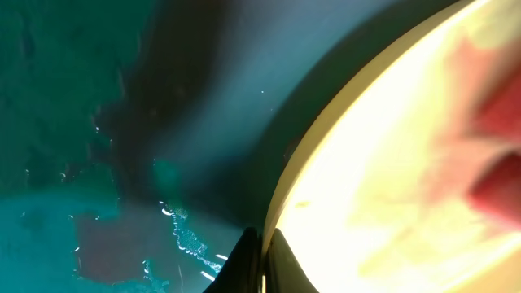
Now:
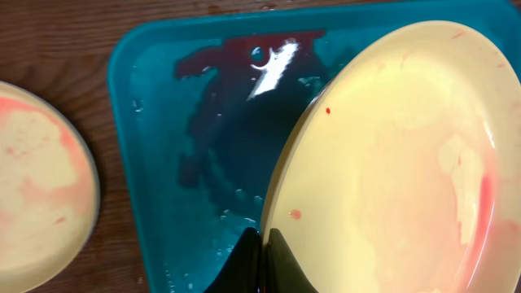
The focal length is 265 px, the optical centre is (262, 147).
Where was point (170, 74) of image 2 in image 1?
out of view
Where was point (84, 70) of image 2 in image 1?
out of view
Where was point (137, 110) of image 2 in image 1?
out of view
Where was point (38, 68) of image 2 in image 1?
out of view
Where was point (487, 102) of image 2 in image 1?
out of view
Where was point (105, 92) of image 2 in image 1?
out of view
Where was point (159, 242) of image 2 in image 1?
out of view
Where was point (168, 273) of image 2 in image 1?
out of view
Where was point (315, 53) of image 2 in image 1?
out of view
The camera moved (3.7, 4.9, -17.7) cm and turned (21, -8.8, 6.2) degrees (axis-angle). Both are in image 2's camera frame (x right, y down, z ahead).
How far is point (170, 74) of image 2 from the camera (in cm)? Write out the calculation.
In image 1: out of view, so can't triangulate
Depth by eye ≈ 23.7 cm
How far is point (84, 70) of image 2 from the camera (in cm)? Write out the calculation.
In image 1: out of view, so can't triangulate
Depth by eye ≈ 23.1 cm
